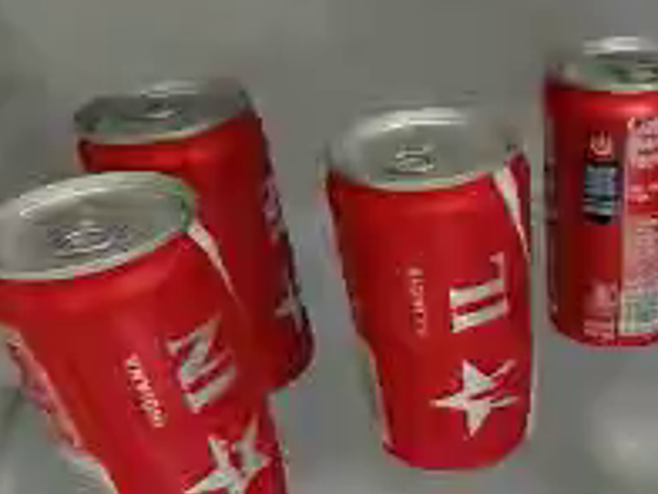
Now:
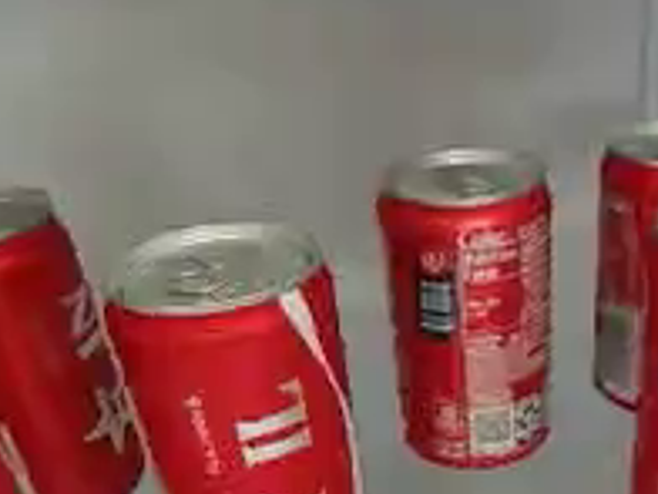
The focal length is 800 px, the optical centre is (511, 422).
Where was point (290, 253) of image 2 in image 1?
[491, 135]
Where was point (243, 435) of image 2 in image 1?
[453, 302]
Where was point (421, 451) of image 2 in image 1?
[567, 331]
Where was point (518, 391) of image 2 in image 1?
out of view
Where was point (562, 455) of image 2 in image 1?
out of view
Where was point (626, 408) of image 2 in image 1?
out of view
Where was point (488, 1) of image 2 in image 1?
out of view
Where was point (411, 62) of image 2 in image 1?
out of view
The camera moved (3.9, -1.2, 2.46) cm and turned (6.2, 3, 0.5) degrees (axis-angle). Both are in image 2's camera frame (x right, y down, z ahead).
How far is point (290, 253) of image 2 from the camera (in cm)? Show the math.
Match in image 1: (491, 135)
Lens distortion: small
With the camera's turn undone = (491, 135) rotated by (-6.2, -3, -0.5) degrees = (448, 229)
Disparity in x = 448 − 290 = 158 px
Pixels from centre = 448 − 511 = -63 px
Depth = (focal length × move right − pixels from centre × move ahead) ÷ disparity = (800 × 3.9 − (-63) × 2.46) ÷ 158 = (3120 − (-154.98)) ÷ 158 = 3274.98 ÷ 158 = 20.7 cm
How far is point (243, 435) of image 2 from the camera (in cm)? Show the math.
Match in image 1: (453, 302)
Lens distortion: small
With the camera's turn undone = (453, 302) rotated by (-6.2, -3, -0.5) degrees = (411, 390)
Disparity in x = 411 − 243 = 168 px
Pixels from centre = 411 − 511 = -100 px
Depth = (focal length × move right − pixels from centre × move ahead) ÷ disparity = (800 × 3.9 − (-100) × 2.46) ÷ 168 = (3120 − (-246)) ÷ 168 = 3366 ÷ 168 = 20.0 cm
